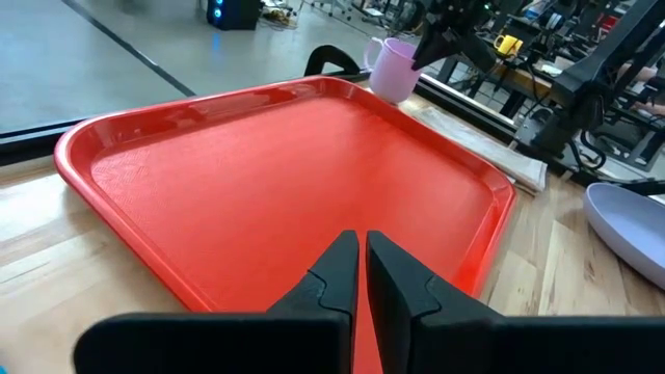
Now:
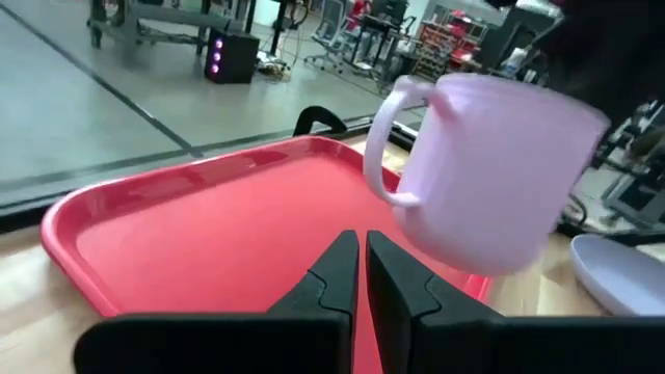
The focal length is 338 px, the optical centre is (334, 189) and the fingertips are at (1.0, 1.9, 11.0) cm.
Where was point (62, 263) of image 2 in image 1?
[80, 189]
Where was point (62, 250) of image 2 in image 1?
[78, 178]
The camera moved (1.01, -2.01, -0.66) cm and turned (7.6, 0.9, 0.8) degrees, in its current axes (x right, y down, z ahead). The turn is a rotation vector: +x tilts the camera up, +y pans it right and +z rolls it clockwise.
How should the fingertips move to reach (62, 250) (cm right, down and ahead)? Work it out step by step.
In image 1: (78, 178)
Lens distortion: small, but there's too little parallax to triangulate reliably
Depth ≈ 25.1 cm
Right of the camera ≈ -20.5 cm
Down from the camera ≈ 4.6 cm
From the fingertips = (right, down, depth) - fingertips = (-20.5, 4.6, 25.1) - (1.0, 1.9, 11.0) = (-21.5, 2.7, 14.1) cm
Would closing now pinch that exact spot? no
